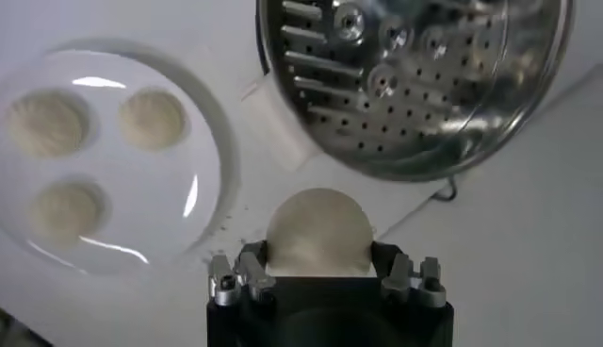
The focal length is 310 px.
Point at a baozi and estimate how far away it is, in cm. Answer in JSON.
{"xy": [319, 232], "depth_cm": 21.7}
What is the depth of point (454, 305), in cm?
63.0
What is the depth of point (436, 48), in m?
0.350
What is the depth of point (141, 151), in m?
0.447
